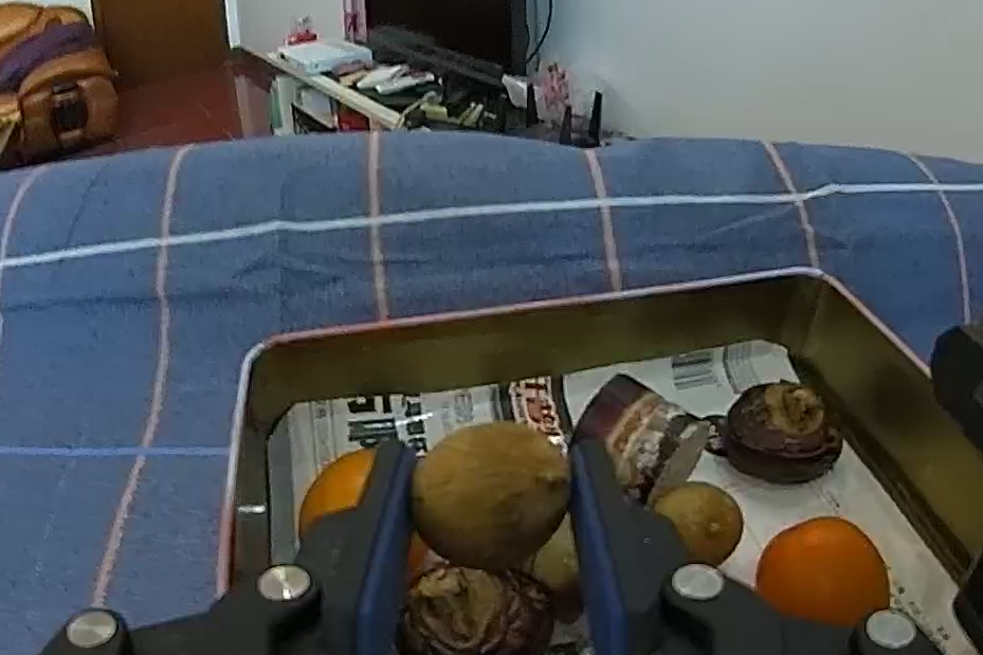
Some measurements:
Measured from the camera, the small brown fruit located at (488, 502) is 10 cm away.
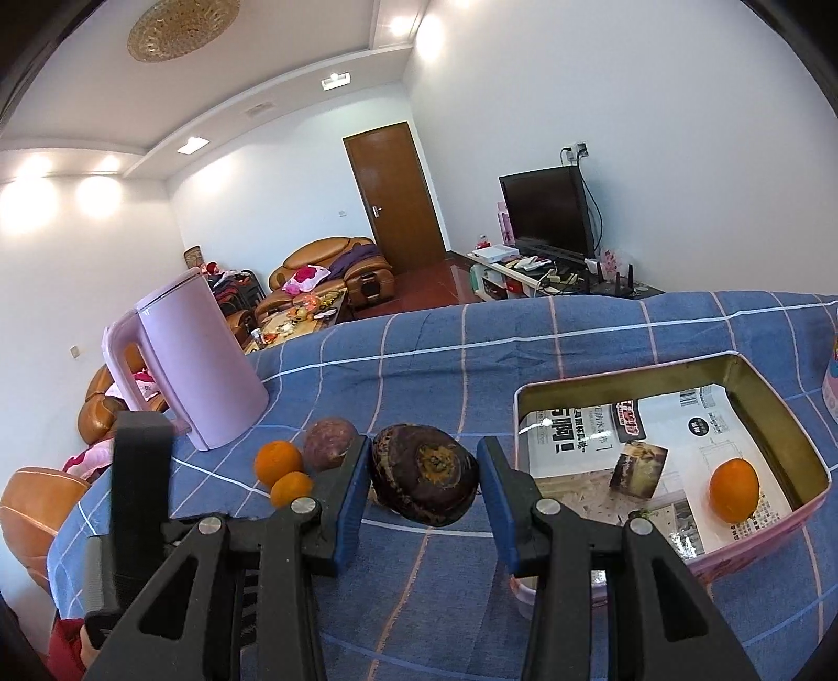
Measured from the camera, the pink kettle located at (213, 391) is 34 cm away.
